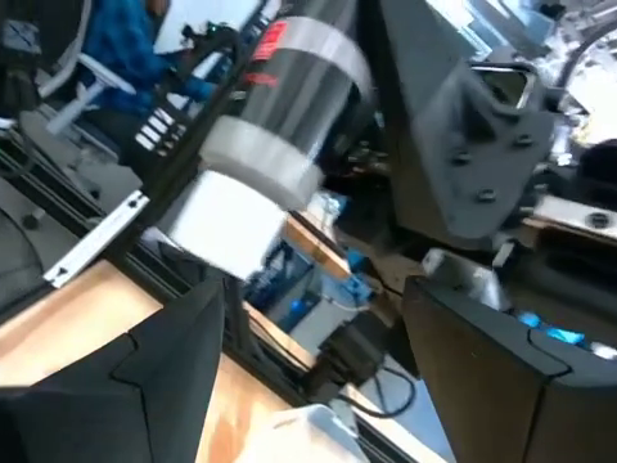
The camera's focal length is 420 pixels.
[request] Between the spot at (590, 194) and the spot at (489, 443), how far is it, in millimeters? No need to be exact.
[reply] 103 millimeters
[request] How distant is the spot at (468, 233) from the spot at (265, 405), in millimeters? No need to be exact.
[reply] 503 millimeters
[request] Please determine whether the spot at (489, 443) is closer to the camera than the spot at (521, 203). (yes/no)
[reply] Yes
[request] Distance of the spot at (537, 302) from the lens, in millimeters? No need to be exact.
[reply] 130 millimeters
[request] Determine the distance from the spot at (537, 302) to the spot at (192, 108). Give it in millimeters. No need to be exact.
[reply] 1697 millimeters
